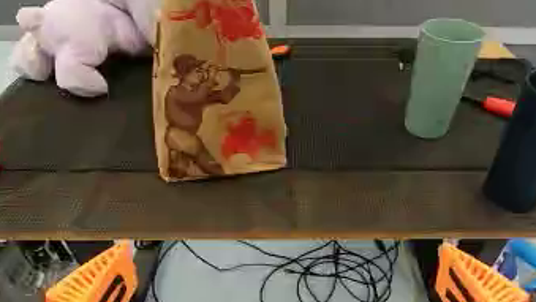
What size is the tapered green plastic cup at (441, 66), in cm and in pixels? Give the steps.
Actual size ≈ 18.3 cm
Edges: (421, 137), (455, 20)
Size in pixels = √((455 − 421)² + (137 − 20)²) = 122 px
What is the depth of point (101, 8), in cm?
72.6
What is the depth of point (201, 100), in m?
0.450
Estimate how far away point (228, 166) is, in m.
0.530
